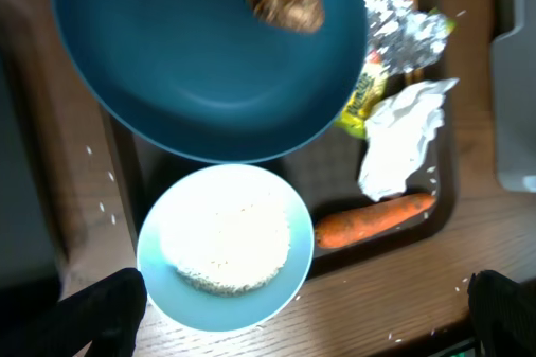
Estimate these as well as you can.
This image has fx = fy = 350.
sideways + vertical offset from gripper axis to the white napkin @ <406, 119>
Move the gripper 8.5 cm right and 2.5 cm down.
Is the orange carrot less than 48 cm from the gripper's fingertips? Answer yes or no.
Yes
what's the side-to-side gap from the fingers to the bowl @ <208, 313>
7.5 cm left.
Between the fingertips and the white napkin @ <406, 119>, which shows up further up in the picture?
In the picture, the white napkin @ <406, 119> appears further up.
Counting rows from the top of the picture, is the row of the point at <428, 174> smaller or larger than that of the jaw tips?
The row number is smaller for the point at <428, 174>.
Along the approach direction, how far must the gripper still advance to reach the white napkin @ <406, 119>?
Close to 22.4 cm.
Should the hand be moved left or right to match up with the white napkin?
Right, no doubt.
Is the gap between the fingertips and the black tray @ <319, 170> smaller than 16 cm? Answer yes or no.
No
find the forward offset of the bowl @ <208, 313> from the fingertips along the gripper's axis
About 10.8 cm, forward only.
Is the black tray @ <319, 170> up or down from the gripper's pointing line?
In the gripper frame, pointing straight at the black tray @ <319, 170> requires the gripper to move down.
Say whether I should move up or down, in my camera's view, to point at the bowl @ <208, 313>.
Down.
